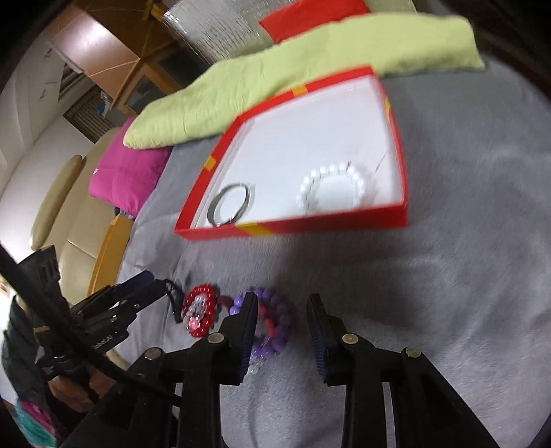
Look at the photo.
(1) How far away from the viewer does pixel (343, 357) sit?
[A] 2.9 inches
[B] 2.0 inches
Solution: A
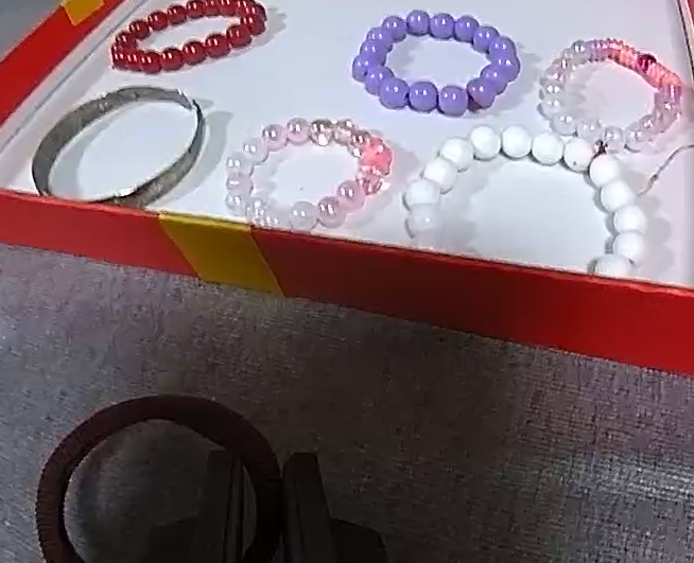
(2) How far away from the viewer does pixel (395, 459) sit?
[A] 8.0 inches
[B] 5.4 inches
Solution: B
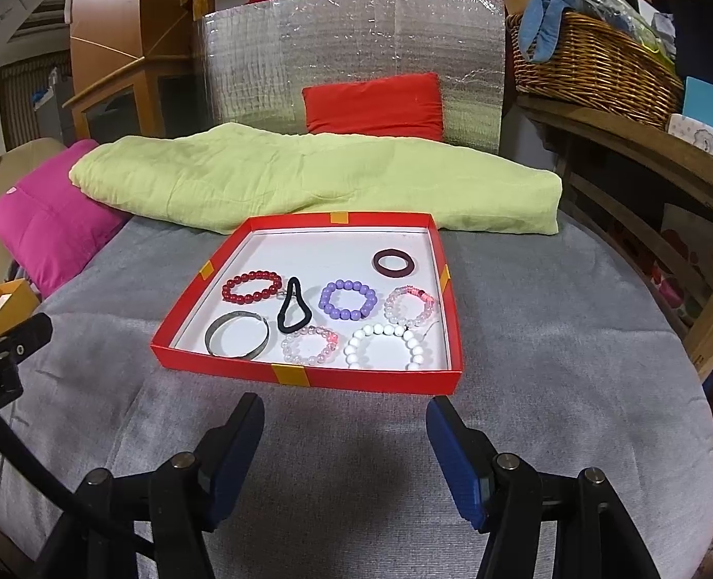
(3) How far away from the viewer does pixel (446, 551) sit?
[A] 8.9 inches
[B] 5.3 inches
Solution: B
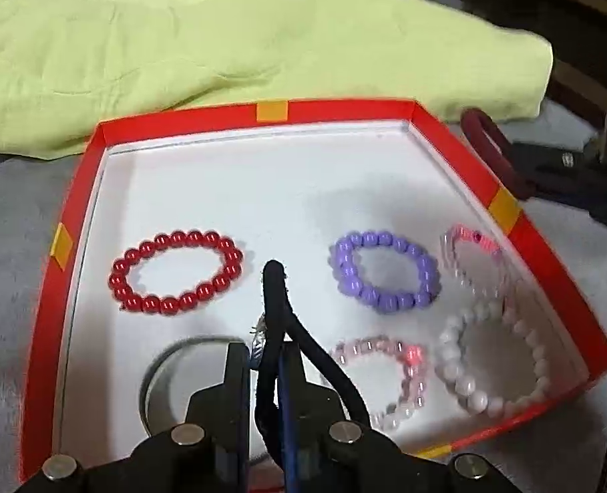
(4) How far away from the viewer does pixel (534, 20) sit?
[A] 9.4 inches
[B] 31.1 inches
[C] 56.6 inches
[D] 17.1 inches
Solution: B
